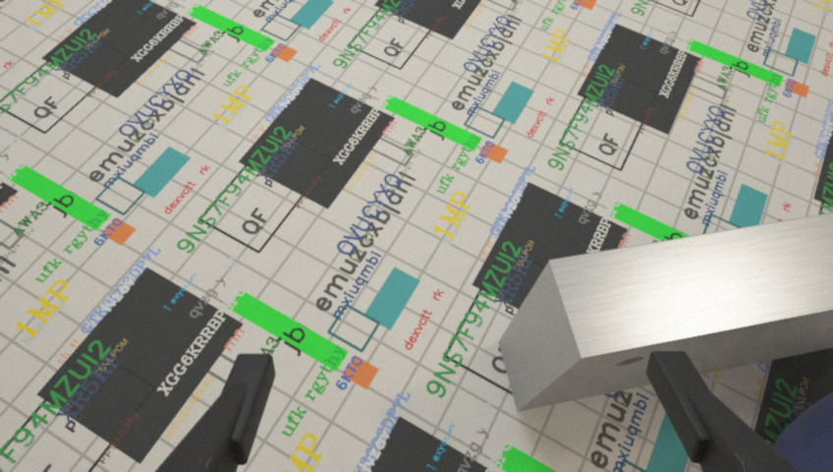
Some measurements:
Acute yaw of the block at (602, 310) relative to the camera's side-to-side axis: 11 deg
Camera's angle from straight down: 27 deg
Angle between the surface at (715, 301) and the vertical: 90 deg
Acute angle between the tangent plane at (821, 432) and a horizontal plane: 83 deg
